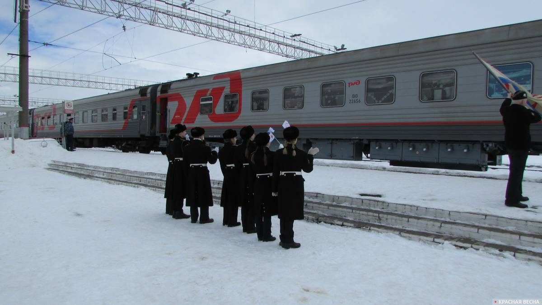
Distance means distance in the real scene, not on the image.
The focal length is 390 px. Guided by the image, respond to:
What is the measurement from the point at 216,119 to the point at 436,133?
8.70 m

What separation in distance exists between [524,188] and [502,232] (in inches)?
143

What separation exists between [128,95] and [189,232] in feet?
56.8

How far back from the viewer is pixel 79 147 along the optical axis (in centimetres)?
2952

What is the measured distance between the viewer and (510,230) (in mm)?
4957

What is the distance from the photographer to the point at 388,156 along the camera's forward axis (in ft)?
38.2

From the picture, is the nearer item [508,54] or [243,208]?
[243,208]

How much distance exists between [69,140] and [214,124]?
10607 millimetres

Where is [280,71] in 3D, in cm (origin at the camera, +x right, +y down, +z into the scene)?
(33, -285, 1378)

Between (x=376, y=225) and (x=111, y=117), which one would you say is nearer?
(x=376, y=225)

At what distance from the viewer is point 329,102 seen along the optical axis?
41.1 ft

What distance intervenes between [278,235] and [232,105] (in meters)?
10.2

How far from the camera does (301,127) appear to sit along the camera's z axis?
13289 millimetres

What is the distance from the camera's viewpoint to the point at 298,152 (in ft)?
16.4

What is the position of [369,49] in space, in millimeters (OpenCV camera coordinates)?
(2932, -3060, 11633)

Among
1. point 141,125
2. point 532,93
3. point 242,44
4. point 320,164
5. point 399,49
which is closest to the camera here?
point 532,93

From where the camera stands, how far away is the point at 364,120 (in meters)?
11.8

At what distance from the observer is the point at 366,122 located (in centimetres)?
1170

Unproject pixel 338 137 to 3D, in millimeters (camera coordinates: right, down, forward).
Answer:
(2160, -488, 12438)

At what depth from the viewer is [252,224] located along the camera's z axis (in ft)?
19.0

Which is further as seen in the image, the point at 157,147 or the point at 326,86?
the point at 157,147

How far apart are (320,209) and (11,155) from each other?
48.3 feet

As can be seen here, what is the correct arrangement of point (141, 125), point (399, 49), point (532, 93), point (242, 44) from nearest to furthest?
point (532, 93) < point (399, 49) < point (141, 125) < point (242, 44)
